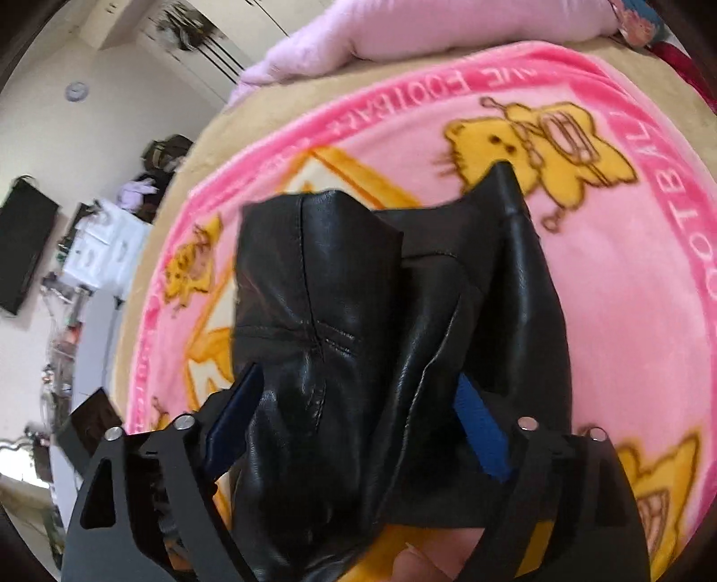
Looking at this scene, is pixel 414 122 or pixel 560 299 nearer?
pixel 560 299

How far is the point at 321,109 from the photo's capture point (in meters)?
0.441

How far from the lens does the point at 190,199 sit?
25.58 inches

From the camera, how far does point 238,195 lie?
1.476 feet

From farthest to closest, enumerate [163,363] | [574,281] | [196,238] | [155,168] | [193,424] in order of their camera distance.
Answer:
[155,168] → [196,238] → [163,363] → [574,281] → [193,424]

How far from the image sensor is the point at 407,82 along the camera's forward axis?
1.090 feet

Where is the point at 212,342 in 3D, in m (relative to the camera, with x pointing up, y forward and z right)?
(-0.069, 0.354, -0.206)

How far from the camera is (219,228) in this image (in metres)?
0.445

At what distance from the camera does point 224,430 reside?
7.0cm

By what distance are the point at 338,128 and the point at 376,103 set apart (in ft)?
0.247

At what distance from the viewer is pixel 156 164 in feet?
5.188

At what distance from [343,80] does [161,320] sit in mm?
712

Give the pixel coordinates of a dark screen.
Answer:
(22, 246)

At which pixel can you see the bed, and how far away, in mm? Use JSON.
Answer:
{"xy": [233, 125], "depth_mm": 865}

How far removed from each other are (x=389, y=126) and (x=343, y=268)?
321 millimetres

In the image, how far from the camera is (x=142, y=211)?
1323 mm

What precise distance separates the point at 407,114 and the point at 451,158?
0.406 ft

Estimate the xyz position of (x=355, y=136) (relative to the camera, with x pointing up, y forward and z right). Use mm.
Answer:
(232, 358, -1)

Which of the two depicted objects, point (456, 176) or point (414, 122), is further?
point (414, 122)
